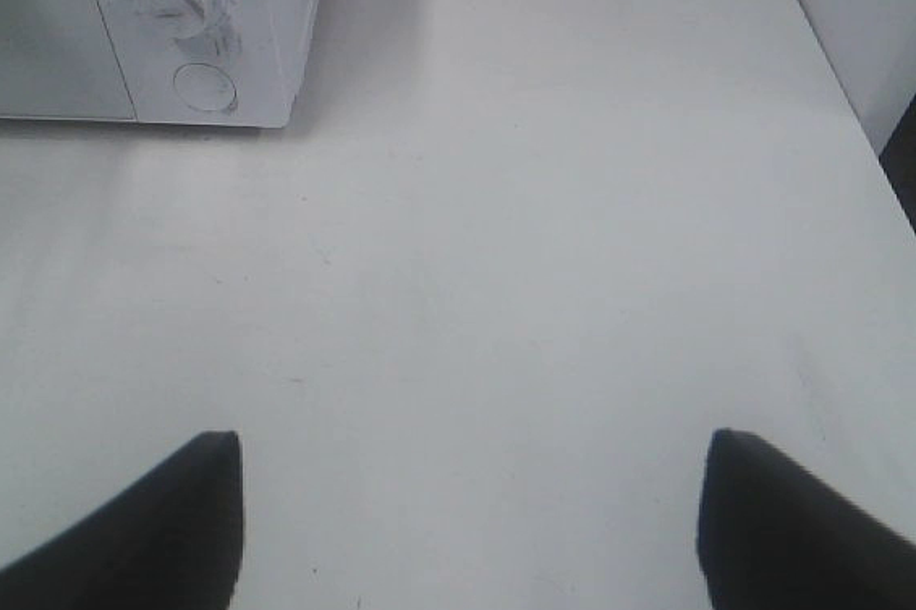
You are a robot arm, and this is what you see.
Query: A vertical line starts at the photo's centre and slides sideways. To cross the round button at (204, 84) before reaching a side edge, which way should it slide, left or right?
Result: left
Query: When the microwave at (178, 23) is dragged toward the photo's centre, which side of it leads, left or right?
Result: right
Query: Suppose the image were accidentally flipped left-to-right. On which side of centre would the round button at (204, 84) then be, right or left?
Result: right
